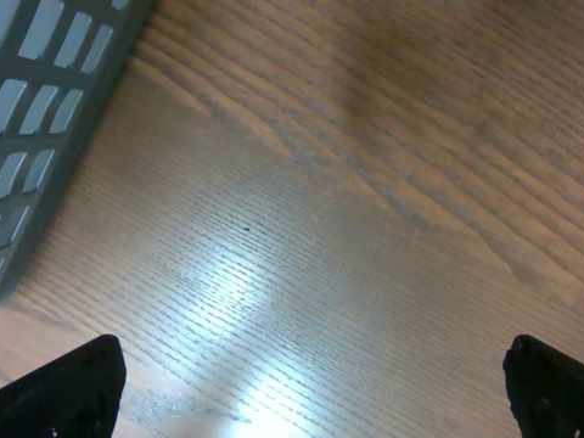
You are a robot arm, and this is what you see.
If you stretched a string from pixel (436, 121) straight to pixel (366, 366), how long would it be? A rough figure will do. Answer: approximately 17 cm
If you stretched a string from pixel (265, 155) straight to pixel (183, 309), how long would it be? A rough figure will do. Answer: approximately 12 cm
If you stretched a string from pixel (65, 57) straight to pixel (158, 280), how long would it be? A rough figure will do. Answer: approximately 15 cm
From where the camera stands, is pixel (65, 57) or pixel (366, 366) closer? Answer: pixel (65, 57)
I want the depth gap: how far behind pixel (436, 121) is pixel (332, 406)? A rough figure will do. Answer: approximately 4 cm
Tell me how far into the scene pixel (158, 280) sits, measured from the camera. A rough figure will do. Answer: approximately 28 cm
From the camera's point of view, is pixel (265, 155) more than 20 cm away? Write 1 for yes and 0 for no. Answer: 1
